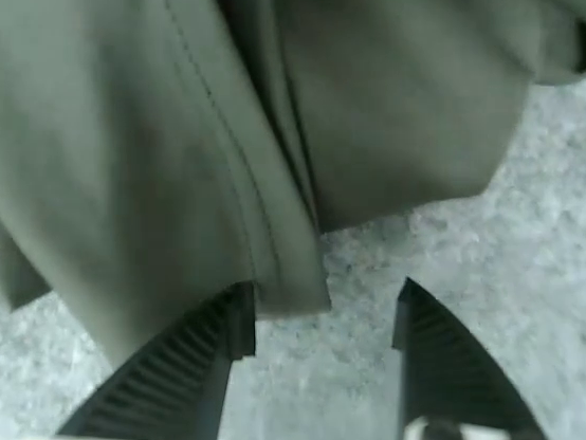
Estimate depth: the spot at [359, 379].
[a] 0.216 m
[b] 0.152 m
[c] 0.107 m
-> b
Estimate depth: the spot at [150, 402].
[a] 0.058 m
[b] 0.135 m
[c] 0.088 m
[d] 0.038 m
-> c
Estimate depth: the spot at [481, 157].
[a] 0.186 m
[b] 0.128 m
-> b
Estimate depth: the spot at [405, 168].
[a] 0.178 m
[b] 0.126 m
[c] 0.354 m
[d] 0.251 m
-> b
